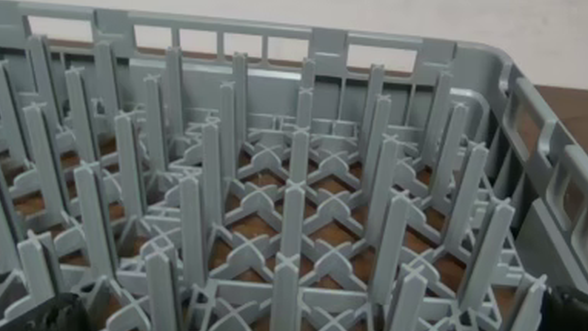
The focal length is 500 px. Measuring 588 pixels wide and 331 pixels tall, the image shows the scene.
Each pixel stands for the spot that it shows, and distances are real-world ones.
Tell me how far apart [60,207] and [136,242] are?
0.190ft

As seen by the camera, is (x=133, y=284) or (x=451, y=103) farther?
(x=451, y=103)

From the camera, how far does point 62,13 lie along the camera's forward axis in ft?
1.406

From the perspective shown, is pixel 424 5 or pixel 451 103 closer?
pixel 451 103

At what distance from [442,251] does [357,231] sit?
5.8 cm

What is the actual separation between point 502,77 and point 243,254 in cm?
24.4

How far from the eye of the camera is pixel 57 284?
9.07 inches

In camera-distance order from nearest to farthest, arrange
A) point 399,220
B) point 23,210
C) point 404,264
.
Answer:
1. point 399,220
2. point 404,264
3. point 23,210

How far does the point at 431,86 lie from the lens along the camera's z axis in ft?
1.422

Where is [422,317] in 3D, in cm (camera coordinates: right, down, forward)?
(7.5, 8.8, 29.2)

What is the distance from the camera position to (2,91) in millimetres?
397

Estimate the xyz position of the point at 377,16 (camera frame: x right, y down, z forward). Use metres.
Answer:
(0.096, -0.171, 0.562)

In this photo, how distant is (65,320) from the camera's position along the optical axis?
0.259ft

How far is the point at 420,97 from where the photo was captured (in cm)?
44.0

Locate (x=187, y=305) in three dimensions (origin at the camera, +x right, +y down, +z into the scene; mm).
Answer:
(-60, 78, 286)

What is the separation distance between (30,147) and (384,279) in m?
0.292

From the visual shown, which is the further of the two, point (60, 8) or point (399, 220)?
point (60, 8)

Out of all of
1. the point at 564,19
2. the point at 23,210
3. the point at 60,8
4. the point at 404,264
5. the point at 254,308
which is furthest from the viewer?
the point at 564,19

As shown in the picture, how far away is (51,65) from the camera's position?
0.417 meters

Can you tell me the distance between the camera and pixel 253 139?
0.430m

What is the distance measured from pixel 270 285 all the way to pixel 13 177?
0.723ft

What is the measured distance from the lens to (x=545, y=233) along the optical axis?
0.296m

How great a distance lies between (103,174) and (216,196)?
4.09 inches
